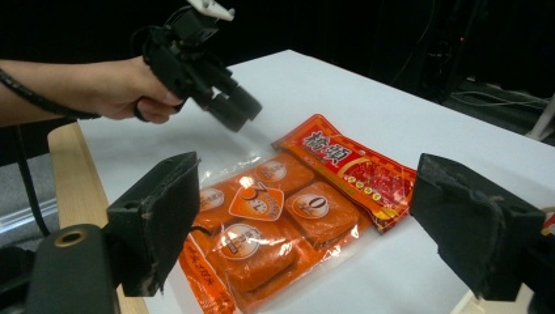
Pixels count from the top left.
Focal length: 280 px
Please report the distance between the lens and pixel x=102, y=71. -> 30.9 centimetres
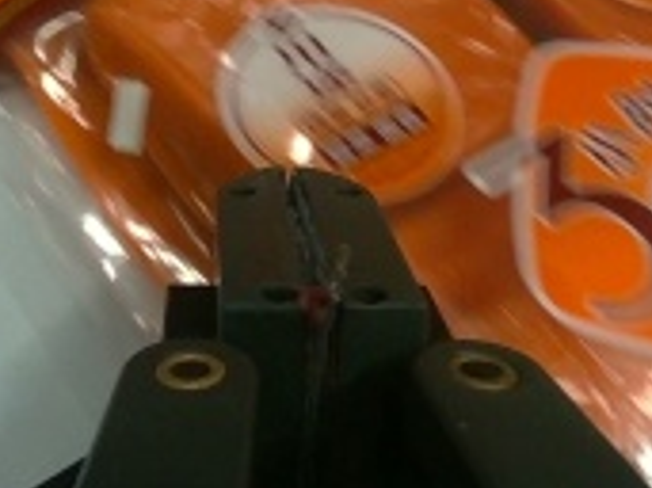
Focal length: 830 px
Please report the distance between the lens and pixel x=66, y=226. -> 11.9 centimetres
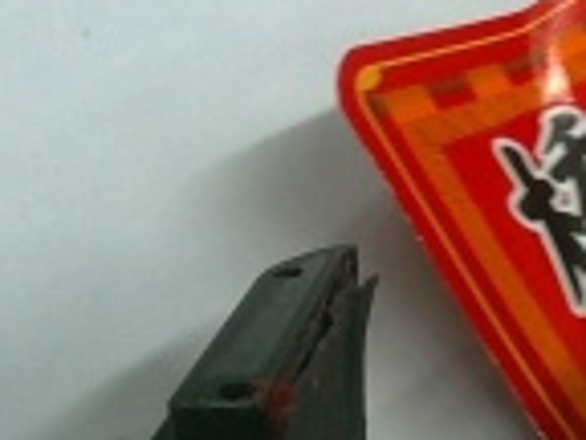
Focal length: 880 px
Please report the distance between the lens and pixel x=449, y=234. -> 11.2 centimetres
